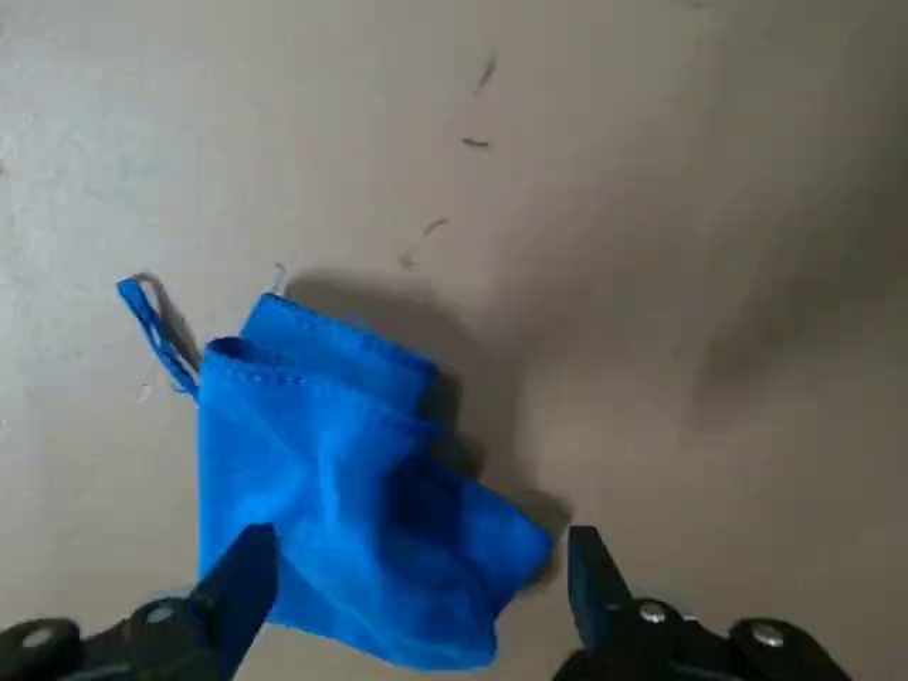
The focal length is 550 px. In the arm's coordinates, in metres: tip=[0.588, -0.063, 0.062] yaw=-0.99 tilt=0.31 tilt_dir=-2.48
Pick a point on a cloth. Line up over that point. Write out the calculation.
Cloth: pixel (335, 495)
Going straight down, the gripper lands at: (429, 426)
Error right in the picture ≈ -0.027 m
Error up in the picture ≈ 0.005 m, ignoring height (the point only appears below the landing spot because of the viewpoint)
Picture right, in the arm's axes = (cos(yaw), sin(yaw)) = (cos(-0.99), sin(-0.99)) = (0.549, -0.836)
Picture up, in the arm's axes = (-sin(yaw), cos(yaw)) = (0.836, 0.549)
Move = error right · picture right + error up · picture up = -0.027 · (0.549, -0.836) + 0.005 · (0.836, 0.549) = (-0.011, 0.025) m
Target = tip + move = (0.588, -0.063) + (-0.011, 0.025) = (0.577, -0.038) m
Length of the move = √((-0.011)² + 0.025²) = 0.027 m
Already lined up (within 0.02 m)? 0.027 ≥ 0.02, so no
